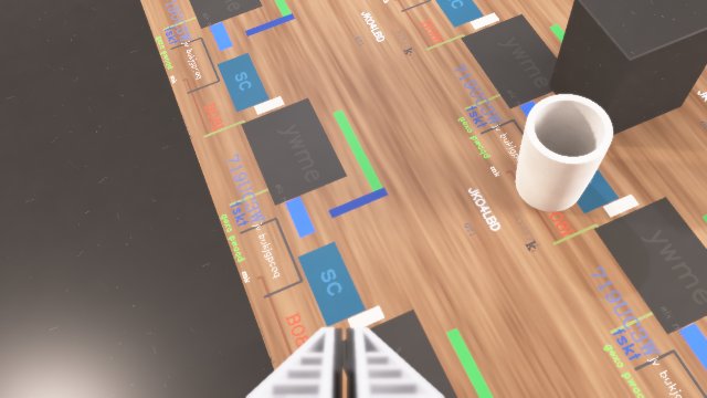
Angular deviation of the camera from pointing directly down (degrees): 29
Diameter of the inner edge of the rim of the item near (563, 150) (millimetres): 37
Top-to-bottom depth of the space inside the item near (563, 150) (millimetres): 55
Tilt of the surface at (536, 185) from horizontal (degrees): 87
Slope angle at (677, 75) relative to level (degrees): 90
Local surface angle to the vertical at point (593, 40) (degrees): 0
